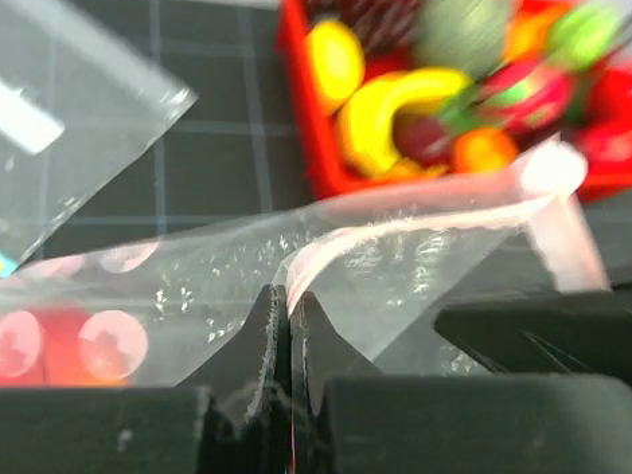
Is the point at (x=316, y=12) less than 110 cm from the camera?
Yes.
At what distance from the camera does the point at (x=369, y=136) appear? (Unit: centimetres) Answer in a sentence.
Relative to the camera, the point at (x=369, y=136) sits at a depth of 52.6 cm.
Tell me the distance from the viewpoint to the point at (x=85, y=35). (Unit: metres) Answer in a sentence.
In camera coordinates, the point at (x=85, y=35) has a depth of 0.545 m.
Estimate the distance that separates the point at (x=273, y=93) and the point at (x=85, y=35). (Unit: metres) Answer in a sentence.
Between the point at (x=273, y=93) and the point at (x=85, y=35), the distance is 0.206 m.
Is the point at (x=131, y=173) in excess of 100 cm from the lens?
No.
